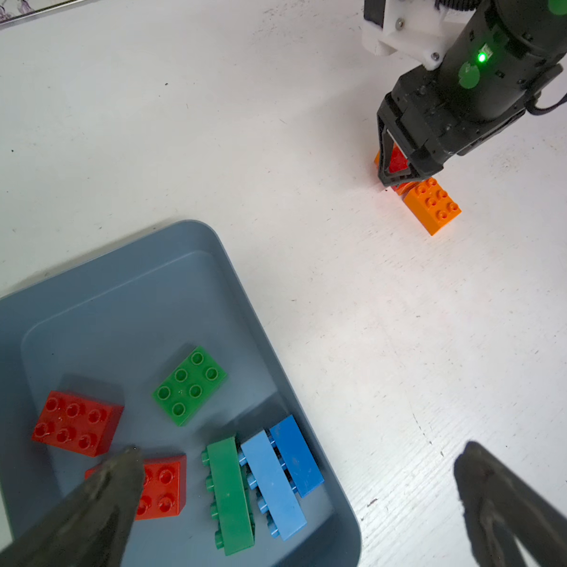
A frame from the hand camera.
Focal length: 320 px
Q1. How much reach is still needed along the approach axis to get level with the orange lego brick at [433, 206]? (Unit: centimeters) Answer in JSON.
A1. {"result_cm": 25.5}

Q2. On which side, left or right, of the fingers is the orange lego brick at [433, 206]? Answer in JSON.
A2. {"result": "right"}

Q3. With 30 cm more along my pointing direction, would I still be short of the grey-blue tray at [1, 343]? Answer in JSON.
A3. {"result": false}

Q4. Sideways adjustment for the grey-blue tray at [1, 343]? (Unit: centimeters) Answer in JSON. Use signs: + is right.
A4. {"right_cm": -22.9}

